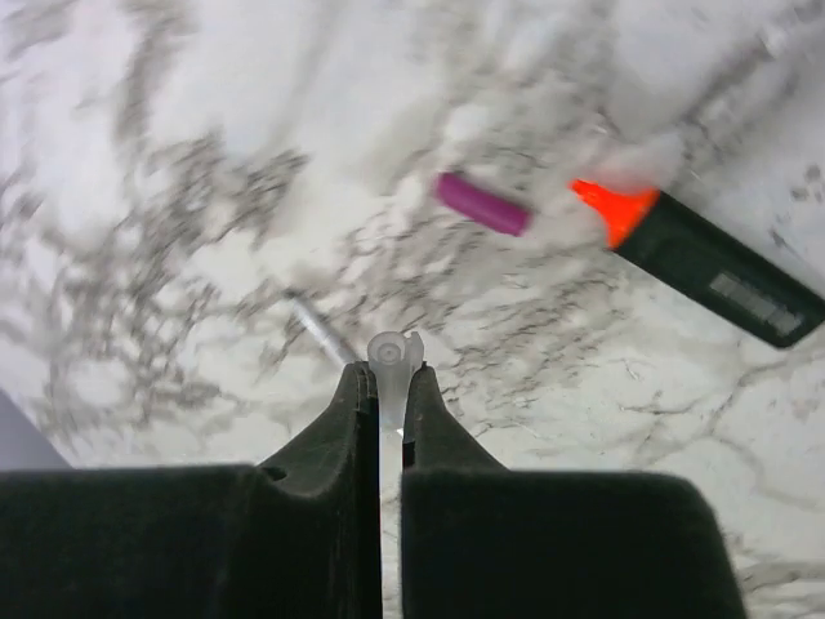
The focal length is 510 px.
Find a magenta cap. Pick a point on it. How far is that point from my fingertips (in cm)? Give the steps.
Where the fingertips would meet: pixel (396, 379), depth: about 14.9 cm
Magenta cap: pixel (487, 209), depth: about 21.1 cm
Forward = object depth - fingertip depth = 21.1 - 14.9 = 6.2 cm
Right of the fingertips: about 3.6 cm
Down from the fingertips: about -6.3 cm
Total distance = sqrt(forward^2 + right^2 + down^2) = sqrt(6.2^2 + 3.6^2 + (-6.3)^2) = 9.5 cm
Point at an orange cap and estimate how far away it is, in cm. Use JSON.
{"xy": [623, 212], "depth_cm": 18.4}
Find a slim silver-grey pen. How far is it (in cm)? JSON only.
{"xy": [333, 344], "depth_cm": 29.2}
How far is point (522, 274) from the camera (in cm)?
22.8
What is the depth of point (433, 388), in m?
0.120
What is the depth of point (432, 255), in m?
0.244
